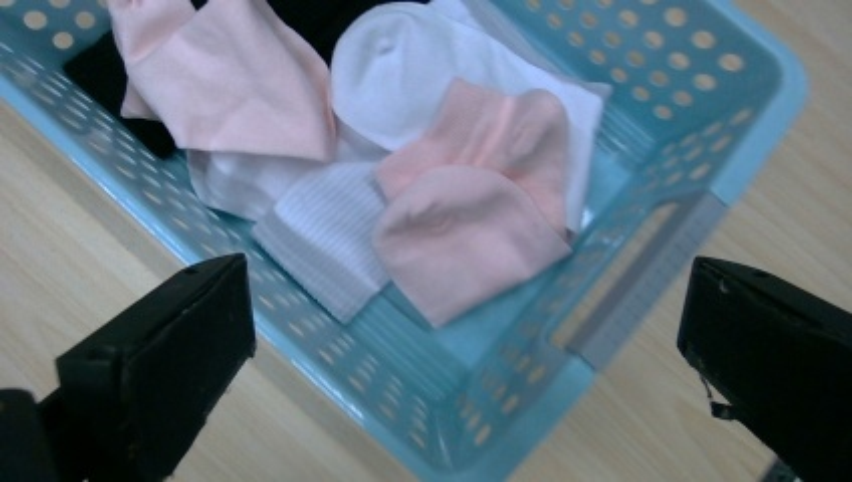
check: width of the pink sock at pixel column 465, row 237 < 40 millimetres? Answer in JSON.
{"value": false}

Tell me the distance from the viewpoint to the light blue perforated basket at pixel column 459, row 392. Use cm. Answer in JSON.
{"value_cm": 21.7}

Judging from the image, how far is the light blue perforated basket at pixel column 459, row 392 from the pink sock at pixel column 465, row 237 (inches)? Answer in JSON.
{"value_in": 3.0}

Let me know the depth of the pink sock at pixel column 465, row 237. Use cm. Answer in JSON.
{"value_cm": 21.5}

